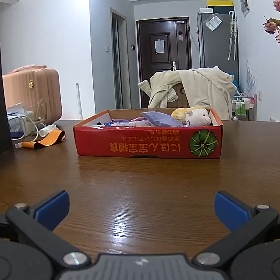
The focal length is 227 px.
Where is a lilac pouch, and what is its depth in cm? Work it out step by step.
Pixel: (157, 119)
Edge pixels: (143, 116), (183, 124)
Apparent size = √((183 - 143)² + (124 - 116)²) = 41 px
Physical size ≈ 9.9 cm
Depth = focal length · physical size / apparent size = 227 · 9.9 / 41 = 54.8 cm
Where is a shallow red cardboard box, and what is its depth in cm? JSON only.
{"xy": [148, 146], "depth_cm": 47.3}
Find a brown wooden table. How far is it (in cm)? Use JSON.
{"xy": [142, 187], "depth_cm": 36.3}
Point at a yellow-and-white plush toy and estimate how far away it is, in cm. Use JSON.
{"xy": [195, 115], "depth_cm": 53.2}
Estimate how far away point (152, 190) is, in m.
0.356
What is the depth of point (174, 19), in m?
4.410
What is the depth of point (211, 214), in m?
0.278
